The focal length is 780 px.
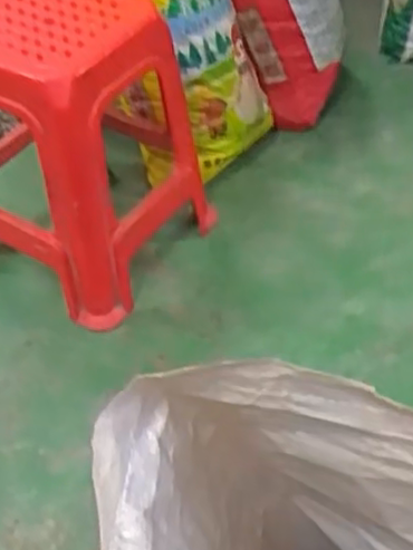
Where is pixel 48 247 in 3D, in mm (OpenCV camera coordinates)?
(-294, -51, 1458)

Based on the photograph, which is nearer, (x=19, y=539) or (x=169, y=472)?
(x=169, y=472)

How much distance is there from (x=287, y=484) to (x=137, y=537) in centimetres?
27.1

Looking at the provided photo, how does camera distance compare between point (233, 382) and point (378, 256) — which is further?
point (378, 256)

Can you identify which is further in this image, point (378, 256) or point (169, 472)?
point (378, 256)

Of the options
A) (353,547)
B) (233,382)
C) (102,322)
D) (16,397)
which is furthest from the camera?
(102,322)

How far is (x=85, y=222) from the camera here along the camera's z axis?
135.1 cm

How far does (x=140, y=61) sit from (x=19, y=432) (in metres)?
0.66

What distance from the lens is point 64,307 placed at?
5.063 ft

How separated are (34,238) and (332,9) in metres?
0.98

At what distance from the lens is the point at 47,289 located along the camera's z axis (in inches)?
62.56

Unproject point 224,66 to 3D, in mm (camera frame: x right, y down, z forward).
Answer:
(38, -437, 1699)

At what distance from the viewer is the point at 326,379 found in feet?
1.61

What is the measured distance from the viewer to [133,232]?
1.50 meters

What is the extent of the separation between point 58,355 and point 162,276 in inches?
12.02

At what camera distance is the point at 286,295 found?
1.59m

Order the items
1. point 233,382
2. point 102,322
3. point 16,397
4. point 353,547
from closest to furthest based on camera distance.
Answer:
1. point 233,382
2. point 353,547
3. point 16,397
4. point 102,322

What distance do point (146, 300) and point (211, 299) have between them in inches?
5.45

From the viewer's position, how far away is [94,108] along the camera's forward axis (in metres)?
1.27

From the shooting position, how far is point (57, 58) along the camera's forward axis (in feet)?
4.25

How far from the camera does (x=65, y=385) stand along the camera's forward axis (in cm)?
140.2

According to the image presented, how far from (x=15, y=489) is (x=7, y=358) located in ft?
0.98

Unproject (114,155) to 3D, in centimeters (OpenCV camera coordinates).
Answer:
(-22.5, -28.9, 193.3)
